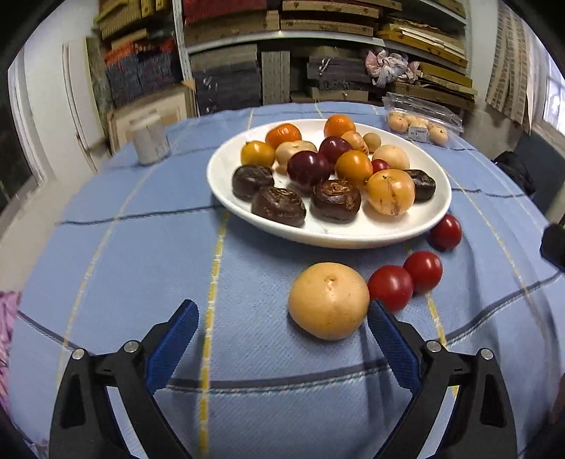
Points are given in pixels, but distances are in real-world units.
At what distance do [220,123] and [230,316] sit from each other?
1.426ft

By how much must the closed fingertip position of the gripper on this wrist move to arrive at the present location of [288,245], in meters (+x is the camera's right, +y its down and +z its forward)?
(0.004, -0.031, 0.044)

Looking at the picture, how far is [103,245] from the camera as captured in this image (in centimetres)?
18.6

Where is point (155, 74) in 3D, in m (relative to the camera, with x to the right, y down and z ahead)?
(-0.801, -1.038, 0.875)

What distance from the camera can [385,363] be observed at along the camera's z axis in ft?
0.351

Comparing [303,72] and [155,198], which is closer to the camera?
[155,198]

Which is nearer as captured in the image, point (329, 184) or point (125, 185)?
point (329, 184)

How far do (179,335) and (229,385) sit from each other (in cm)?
4.7

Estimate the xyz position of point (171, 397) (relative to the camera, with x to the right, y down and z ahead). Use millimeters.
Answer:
(-70, 98, 95)

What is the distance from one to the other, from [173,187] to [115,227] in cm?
9.2

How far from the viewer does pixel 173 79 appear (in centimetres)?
92.7

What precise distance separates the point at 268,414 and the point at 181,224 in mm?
181

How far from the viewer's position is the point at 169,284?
15.3 centimetres

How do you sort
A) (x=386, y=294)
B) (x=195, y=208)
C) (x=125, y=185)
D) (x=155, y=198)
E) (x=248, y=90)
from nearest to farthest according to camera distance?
(x=386, y=294) → (x=195, y=208) → (x=155, y=198) → (x=125, y=185) → (x=248, y=90)

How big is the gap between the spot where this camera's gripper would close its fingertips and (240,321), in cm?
3.3

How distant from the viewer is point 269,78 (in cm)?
100.2

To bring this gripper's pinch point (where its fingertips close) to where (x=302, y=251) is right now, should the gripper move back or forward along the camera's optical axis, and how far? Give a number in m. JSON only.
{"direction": "forward", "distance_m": 0.038}

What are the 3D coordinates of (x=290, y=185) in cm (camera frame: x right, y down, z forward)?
(0.6, -5.5, 21.5)

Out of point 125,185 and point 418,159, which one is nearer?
point 418,159

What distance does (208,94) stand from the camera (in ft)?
3.337

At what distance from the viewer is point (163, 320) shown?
0.132m

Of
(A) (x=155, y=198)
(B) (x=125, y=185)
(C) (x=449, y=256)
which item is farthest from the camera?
(B) (x=125, y=185)

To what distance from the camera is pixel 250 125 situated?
0.392 metres

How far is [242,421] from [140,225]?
0.212 meters

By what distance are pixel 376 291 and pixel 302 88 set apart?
60.16 inches

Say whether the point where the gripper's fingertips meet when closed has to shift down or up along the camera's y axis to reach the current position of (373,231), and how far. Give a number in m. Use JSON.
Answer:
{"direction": "up", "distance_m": 0.042}

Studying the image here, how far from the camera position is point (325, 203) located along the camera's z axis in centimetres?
16.6
